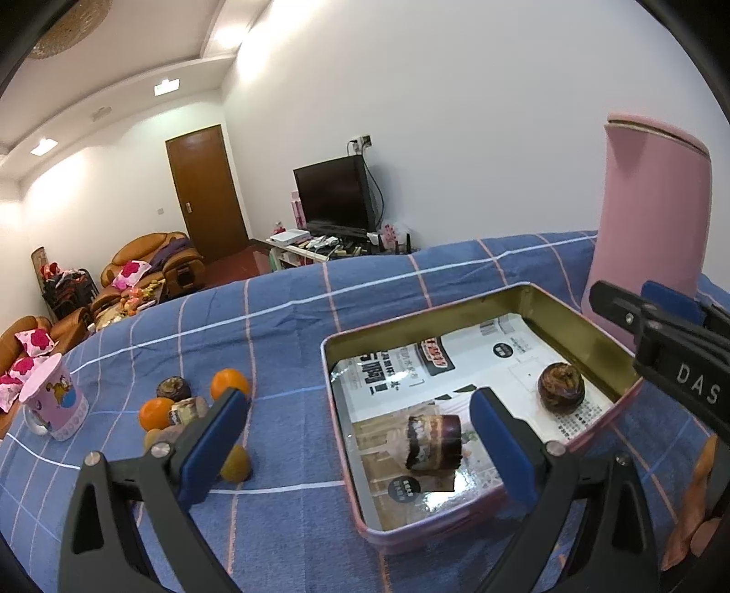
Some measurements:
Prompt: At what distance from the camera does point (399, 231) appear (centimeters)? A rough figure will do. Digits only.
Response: 144

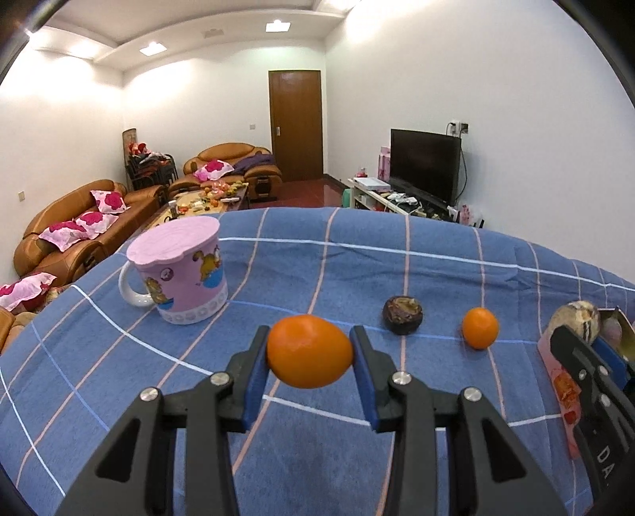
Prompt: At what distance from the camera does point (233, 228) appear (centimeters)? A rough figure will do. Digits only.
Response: 32

